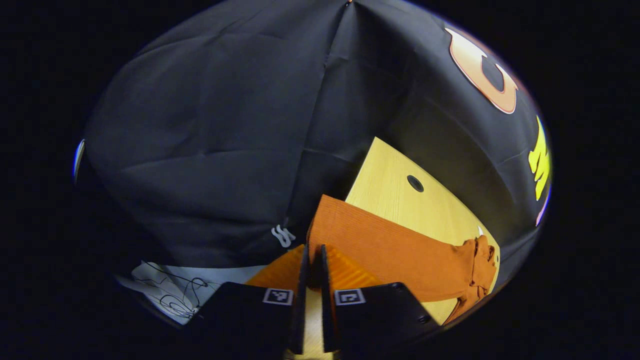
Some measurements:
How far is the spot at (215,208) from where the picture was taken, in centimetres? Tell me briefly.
The spot at (215,208) sits about 40.4cm away.
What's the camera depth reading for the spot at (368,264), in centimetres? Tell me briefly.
The camera is 13.9cm from the spot at (368,264).
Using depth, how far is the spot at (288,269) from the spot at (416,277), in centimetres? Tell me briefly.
16.6cm
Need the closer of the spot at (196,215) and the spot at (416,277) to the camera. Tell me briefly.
The spot at (416,277) sits closer.
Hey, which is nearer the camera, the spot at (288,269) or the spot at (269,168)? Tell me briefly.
That would be the spot at (288,269).
